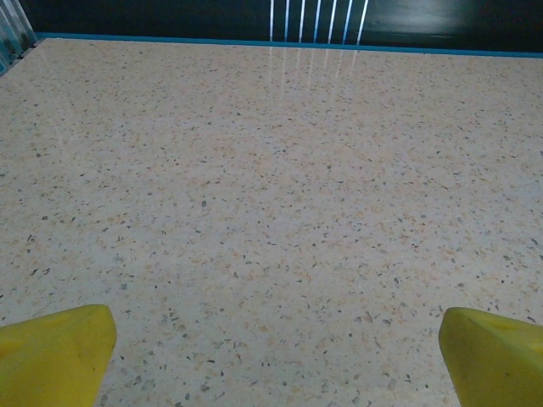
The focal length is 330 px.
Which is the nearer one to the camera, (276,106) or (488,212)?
(488,212)

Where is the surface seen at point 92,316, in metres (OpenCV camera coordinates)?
(-0.046, 0.029, 0.084)

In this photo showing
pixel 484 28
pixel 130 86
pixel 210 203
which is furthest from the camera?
pixel 484 28

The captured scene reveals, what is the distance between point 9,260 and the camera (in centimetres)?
18.6

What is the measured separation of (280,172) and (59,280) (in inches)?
5.96

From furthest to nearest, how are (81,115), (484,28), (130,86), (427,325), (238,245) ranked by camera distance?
1. (484,28)
2. (130,86)
3. (81,115)
4. (238,245)
5. (427,325)

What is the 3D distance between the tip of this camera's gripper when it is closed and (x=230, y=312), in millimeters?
83

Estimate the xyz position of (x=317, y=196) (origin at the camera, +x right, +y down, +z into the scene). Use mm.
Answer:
(32, -5, 226)

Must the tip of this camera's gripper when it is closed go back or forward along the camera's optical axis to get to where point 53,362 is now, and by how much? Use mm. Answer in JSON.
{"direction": "back", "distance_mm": 23}

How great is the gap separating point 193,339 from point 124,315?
0.04m

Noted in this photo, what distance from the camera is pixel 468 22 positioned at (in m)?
0.40

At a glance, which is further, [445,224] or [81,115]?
[81,115]

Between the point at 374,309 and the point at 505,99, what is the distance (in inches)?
10.93

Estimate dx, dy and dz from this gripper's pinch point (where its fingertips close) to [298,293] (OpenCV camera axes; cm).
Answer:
(1.3, 1.5, 8.5)

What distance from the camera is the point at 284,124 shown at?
28.1cm

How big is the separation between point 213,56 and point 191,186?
0.20 metres

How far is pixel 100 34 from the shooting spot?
42.4 centimetres

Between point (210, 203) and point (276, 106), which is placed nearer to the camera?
point (210, 203)

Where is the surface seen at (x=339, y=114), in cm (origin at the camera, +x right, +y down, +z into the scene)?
(6.1, -7.8, 29.4)

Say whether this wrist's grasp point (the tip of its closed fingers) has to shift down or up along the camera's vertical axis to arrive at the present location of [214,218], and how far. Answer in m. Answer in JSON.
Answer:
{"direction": "up", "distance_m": 0.024}

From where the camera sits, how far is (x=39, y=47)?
369 millimetres

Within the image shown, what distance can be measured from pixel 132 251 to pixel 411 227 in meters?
0.17

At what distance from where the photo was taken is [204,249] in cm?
19.5

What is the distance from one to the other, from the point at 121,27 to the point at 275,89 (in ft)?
0.80

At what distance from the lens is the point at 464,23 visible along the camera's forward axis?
1.324 ft

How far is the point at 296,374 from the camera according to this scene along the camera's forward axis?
0.15 metres

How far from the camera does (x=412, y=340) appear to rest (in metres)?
0.16
